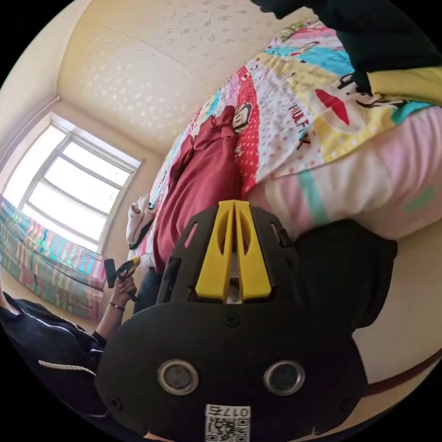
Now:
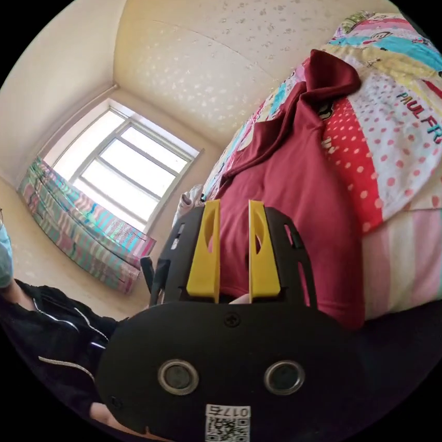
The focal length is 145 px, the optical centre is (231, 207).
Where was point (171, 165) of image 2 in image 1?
[114, 179]
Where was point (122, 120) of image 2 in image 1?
[63, 135]
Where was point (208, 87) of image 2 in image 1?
[147, 97]
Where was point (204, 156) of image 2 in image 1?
[146, 165]
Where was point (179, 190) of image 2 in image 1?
[125, 203]
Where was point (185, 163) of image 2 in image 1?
[127, 175]
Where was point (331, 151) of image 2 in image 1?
[239, 154]
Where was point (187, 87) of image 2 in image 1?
[127, 97]
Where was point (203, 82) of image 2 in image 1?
[143, 92]
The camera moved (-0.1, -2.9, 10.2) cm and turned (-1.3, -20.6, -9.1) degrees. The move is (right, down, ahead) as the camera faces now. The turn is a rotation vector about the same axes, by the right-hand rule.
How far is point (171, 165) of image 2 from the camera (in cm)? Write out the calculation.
Same point in image 1: (114, 179)
Lens distortion: too large to triangulate
Depth by eye ≈ 205.5 cm
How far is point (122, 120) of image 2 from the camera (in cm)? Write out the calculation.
Same point in image 1: (63, 135)
Lens distortion: too large to triangulate
Depth by eye ≈ 176.1 cm
